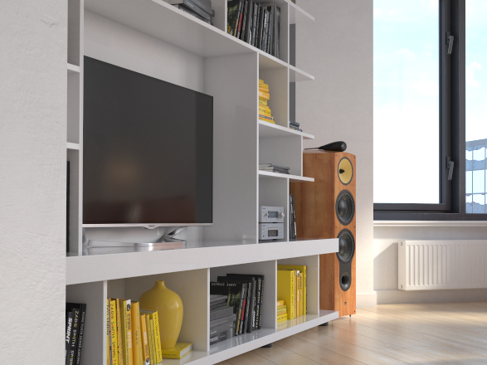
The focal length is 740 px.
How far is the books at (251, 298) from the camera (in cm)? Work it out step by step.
Edges: (244, 273), (244, 332)
Actual span ≈ 28.7 cm
Apparent span = 332 − 273 = 59 px
Distance from the camera = focal length × actual span ÷ apparent span = 740 × 28.7 ÷ 59 = 360.0 cm
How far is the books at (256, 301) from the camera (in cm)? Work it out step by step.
Edges: (253, 274), (252, 329)
Actual span ≈ 26.6 cm
Apparent span = √((253 − 252)² + (329 − 274)²) = 55 px
Distance from the camera = focal length × actual span ÷ apparent span = 740 × 26.6 ÷ 55 = 357.9 cm
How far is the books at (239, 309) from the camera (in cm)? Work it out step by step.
Edges: (237, 280), (237, 334)
Actual span ≈ 25.2 cm
Apparent span = 334 − 280 = 54 px
Distance from the camera = focal length × actual span ÷ apparent span = 740 × 25.2 ÷ 54 = 345.3 cm
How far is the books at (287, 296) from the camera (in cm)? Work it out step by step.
Edges: (287, 268), (287, 319)
Actual span ≈ 27.0 cm
Apparent span = 319 − 268 = 51 px
Distance from the camera = focal length × actual span ÷ apparent span = 740 × 27.0 ÷ 51 = 391.8 cm
